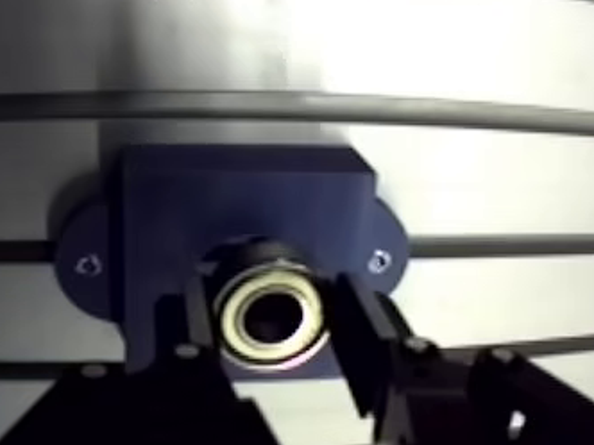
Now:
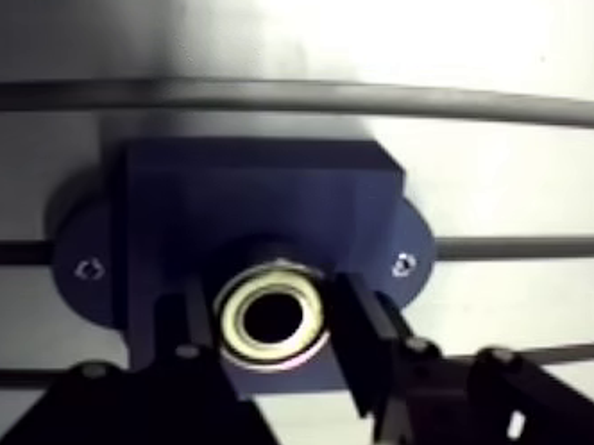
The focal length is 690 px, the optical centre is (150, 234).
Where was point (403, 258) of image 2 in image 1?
[379, 255]
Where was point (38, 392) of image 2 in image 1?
[44, 385]
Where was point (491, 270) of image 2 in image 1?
[463, 267]
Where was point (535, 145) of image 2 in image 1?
[503, 149]
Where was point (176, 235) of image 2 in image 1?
[167, 232]
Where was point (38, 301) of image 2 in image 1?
[42, 296]
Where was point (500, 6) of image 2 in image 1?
[466, 21]
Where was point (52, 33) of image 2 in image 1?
[55, 49]
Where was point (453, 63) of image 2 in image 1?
[422, 74]
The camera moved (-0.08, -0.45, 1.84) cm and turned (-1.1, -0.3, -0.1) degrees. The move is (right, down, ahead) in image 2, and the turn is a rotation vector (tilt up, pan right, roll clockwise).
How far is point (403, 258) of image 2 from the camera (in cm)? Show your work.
Match in image 1: (379, 255)
Lens distortion: too large to triangulate
Depth ~ 20.4 cm
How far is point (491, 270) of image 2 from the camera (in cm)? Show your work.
Match in image 1: (463, 267)
Lens distortion: too large to triangulate
Depth ~ 21.9 cm
